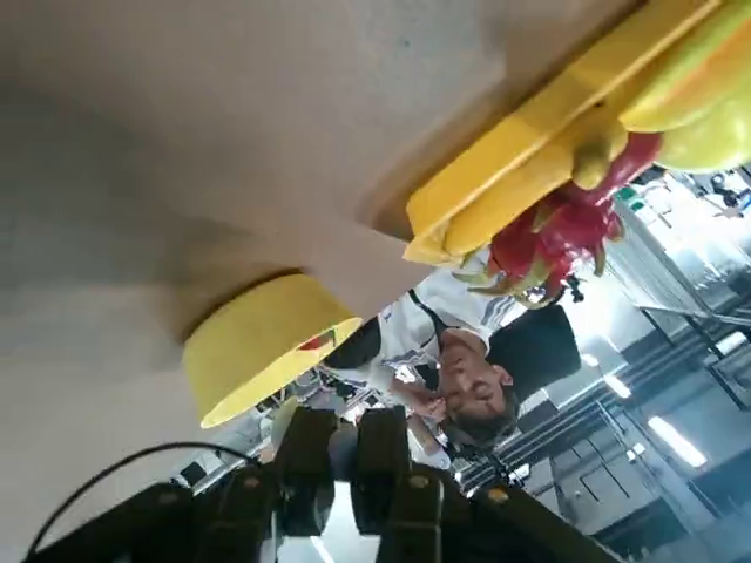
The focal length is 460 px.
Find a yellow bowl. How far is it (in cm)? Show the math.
Position in the image: (241, 357)
Endpoints: (192, 386), (330, 294)
Size in pixels = √((330 − 192)² + (386 − 294)²) = 166 px
Actual size ≈ 9.5 cm
Depth = focal length × actual size / size in pixels = 460 × 9.5 / 166 = 26.3 cm
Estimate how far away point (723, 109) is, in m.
0.311
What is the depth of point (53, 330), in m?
0.174
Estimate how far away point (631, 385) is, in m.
5.931
